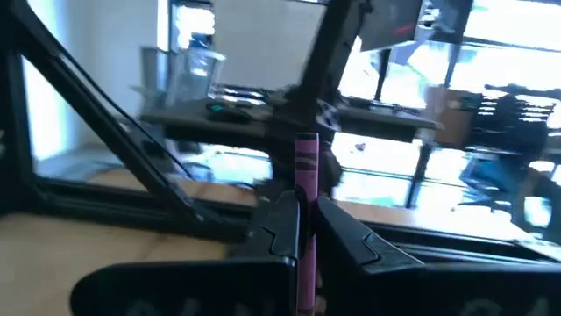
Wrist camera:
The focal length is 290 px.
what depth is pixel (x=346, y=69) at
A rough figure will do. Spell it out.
thirty-six centimetres
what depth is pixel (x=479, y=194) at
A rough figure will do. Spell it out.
two hundred fifty-six centimetres
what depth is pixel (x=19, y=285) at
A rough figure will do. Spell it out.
twenty-five centimetres
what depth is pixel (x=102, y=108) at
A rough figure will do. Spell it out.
thirty-three centimetres
